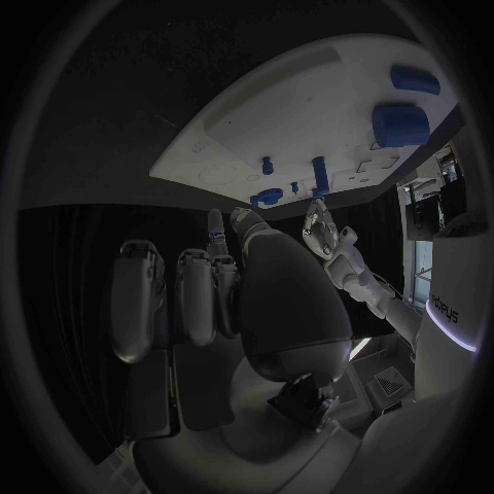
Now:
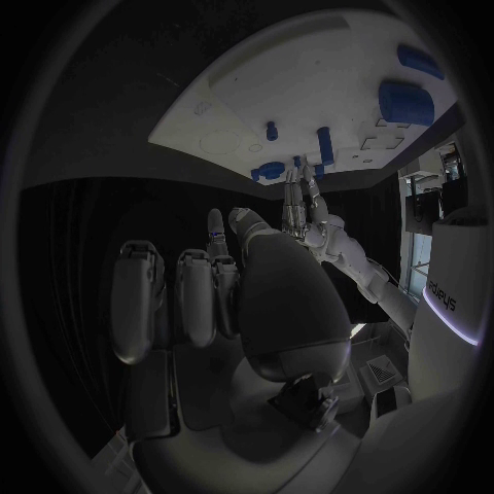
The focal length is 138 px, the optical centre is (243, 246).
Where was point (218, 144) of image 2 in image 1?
[217, 176]
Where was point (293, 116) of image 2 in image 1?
[288, 150]
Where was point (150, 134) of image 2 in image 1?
[151, 169]
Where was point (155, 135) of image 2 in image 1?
[156, 170]
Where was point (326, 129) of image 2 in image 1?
[321, 158]
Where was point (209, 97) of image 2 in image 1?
[206, 136]
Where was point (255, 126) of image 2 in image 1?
[251, 161]
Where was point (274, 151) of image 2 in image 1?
[271, 180]
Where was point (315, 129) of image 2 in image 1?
[310, 159]
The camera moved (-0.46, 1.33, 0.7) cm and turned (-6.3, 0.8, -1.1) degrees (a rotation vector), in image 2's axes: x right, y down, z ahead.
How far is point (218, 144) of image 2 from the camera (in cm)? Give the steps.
In image 1: (217, 176)
Lens distortion: too large to triangulate
Depth by eye ≈ 18.7 cm
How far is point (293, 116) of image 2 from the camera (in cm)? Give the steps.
In image 1: (288, 150)
Lens distortion: too large to triangulate
Depth by eye ≈ 12.0 cm
